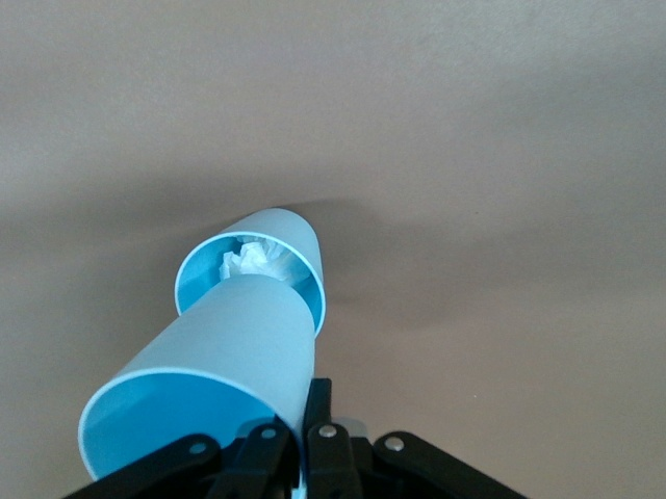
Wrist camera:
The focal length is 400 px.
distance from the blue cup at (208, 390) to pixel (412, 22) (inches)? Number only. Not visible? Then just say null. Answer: 8.8
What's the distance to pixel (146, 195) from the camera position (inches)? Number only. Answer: 10.5
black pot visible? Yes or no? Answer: No.
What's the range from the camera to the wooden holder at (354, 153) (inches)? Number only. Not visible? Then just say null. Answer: null
